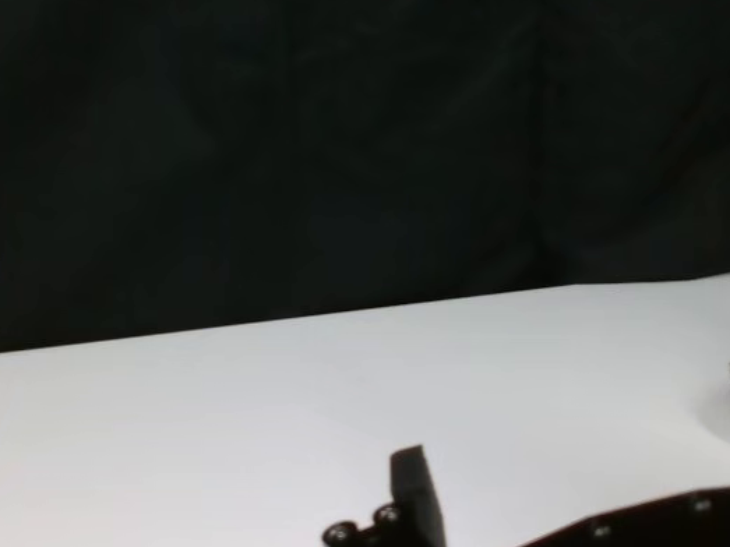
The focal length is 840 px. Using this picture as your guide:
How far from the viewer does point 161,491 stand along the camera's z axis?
1.201 feet

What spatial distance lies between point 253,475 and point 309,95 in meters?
0.243

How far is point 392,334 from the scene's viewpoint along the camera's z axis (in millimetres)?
534

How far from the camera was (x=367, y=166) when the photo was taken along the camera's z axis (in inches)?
21.31

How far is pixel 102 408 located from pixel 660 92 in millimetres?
399

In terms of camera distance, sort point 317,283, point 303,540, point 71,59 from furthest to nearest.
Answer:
point 317,283, point 71,59, point 303,540

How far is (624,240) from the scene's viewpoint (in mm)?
592

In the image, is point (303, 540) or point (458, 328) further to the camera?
point (458, 328)

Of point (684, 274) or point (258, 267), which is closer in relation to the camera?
point (258, 267)

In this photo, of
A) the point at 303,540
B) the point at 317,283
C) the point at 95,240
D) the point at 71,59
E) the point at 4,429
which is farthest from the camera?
the point at 317,283

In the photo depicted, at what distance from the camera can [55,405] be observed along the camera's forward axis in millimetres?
462

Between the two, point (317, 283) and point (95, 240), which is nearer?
point (95, 240)

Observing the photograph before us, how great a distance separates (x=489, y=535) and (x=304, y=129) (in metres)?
0.290

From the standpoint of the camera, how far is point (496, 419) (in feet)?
1.349

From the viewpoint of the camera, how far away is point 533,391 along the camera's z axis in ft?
1.439

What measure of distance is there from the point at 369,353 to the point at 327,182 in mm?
115

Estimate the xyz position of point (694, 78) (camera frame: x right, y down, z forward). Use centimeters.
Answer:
(21.7, -12.8, 55.0)

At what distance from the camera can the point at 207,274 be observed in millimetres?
545

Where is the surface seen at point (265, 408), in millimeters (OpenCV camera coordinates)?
(-52, 71, 441)

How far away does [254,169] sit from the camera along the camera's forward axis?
0.525 m

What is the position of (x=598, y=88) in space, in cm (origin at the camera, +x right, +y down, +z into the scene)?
(15.5, -12.3, 55.6)

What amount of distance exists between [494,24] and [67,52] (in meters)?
0.257

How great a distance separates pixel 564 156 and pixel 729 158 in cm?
11.2
